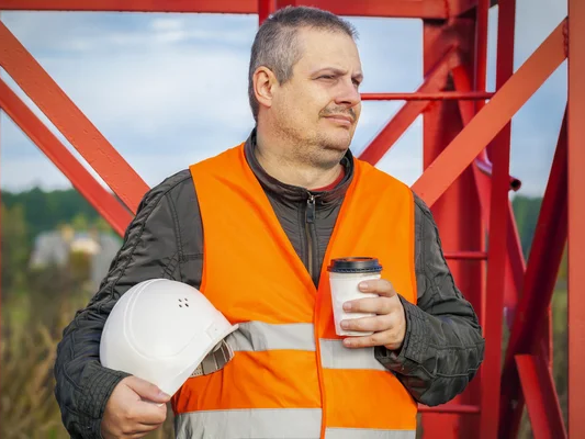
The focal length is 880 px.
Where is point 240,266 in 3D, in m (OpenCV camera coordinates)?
(-0.15, 0.14, 2.62)

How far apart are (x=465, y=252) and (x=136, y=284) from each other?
2.11m

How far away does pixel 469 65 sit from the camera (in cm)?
485

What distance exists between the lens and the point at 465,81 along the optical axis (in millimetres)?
4817

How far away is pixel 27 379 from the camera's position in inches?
277

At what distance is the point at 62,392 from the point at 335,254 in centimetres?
87

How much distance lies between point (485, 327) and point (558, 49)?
157 cm

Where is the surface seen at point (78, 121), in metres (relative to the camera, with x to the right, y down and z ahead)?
(-0.82, -0.37, 3.37)

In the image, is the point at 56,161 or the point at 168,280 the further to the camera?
the point at 56,161

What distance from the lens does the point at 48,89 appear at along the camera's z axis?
3.37 meters

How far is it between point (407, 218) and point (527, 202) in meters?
7.88

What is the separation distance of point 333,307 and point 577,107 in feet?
5.10

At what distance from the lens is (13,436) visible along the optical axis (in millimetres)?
6676

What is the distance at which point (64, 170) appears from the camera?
13.3 ft

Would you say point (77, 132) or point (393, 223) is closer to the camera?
point (393, 223)

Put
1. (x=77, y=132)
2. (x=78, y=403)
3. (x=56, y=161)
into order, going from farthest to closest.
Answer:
(x=56, y=161)
(x=77, y=132)
(x=78, y=403)

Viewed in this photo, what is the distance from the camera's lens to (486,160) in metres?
4.64

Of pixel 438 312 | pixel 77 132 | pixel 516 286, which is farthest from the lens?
pixel 516 286

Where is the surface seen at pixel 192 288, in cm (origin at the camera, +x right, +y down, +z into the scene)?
(-28, 19, 247)

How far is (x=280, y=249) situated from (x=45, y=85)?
130cm

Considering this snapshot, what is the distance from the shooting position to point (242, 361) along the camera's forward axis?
2.54m

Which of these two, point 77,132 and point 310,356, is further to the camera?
point 77,132

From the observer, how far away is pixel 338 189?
8.95ft
